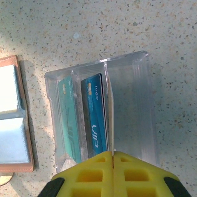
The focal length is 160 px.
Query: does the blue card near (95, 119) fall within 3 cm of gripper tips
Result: nope
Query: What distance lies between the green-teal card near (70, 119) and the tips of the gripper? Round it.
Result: ~3 in
